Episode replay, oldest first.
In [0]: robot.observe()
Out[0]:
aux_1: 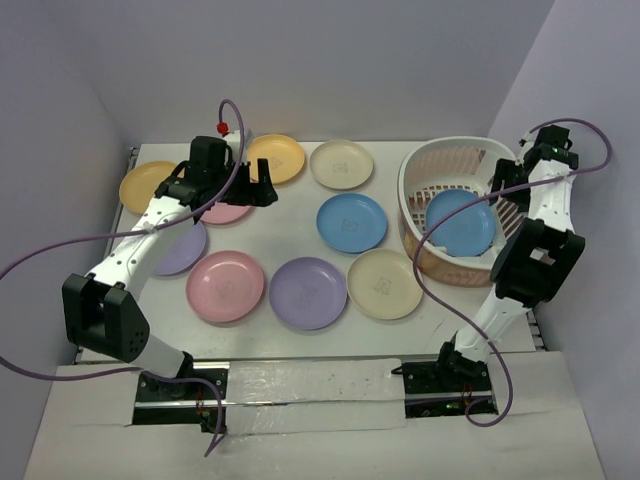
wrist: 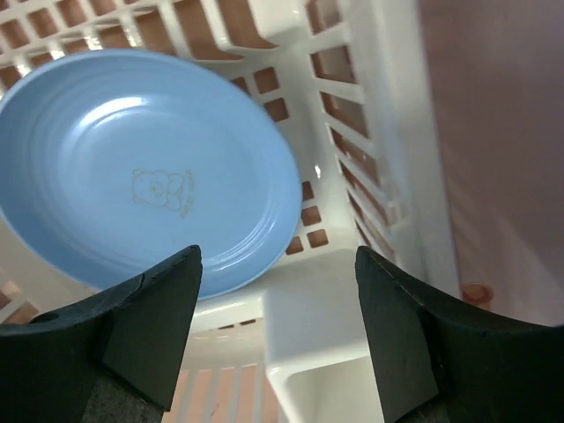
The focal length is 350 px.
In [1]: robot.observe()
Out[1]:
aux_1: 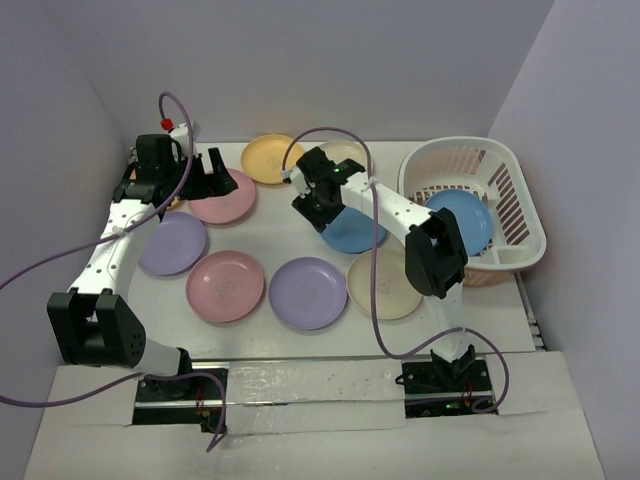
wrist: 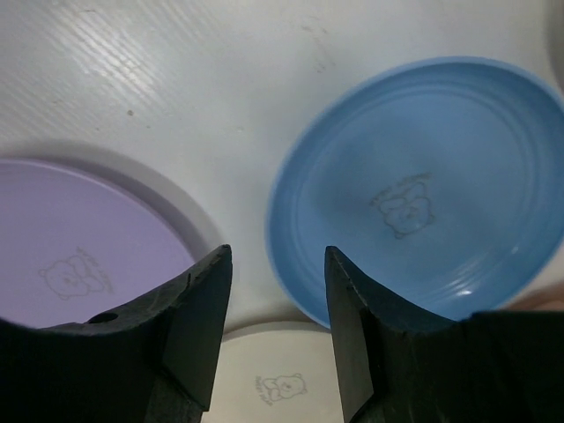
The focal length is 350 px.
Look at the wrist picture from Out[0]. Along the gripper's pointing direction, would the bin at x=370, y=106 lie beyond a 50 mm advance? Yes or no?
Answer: No.
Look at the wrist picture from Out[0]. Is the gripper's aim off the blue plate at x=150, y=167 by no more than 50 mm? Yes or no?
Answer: No.
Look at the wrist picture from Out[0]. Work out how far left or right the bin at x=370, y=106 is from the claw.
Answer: Relative to the jaws, the side-to-side position of the bin at x=370, y=106 is 34 mm to the right.
